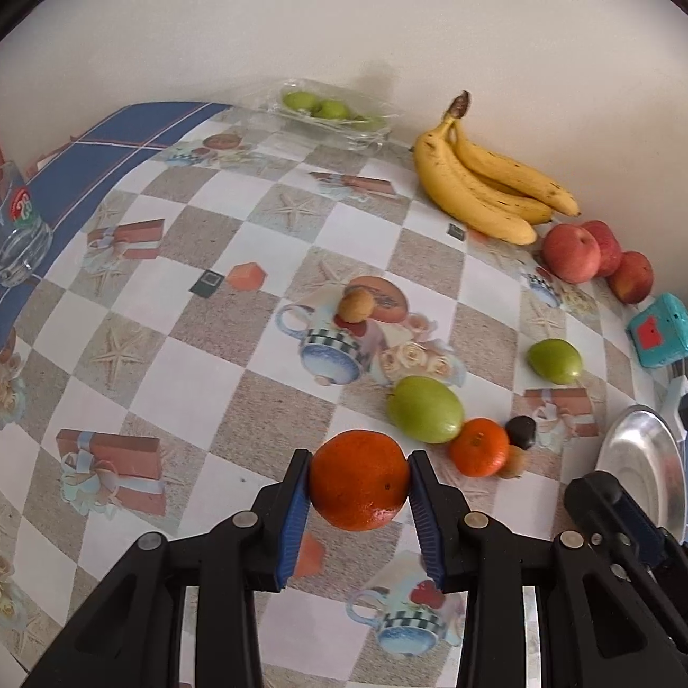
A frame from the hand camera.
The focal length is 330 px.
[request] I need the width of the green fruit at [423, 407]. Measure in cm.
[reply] Around 4.9 cm, I'd say.
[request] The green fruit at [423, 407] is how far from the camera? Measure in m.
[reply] 0.187 m.
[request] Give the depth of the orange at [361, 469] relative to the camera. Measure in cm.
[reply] Around 9.5 cm.
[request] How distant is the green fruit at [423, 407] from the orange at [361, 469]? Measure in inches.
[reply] Close to 3.9 in.
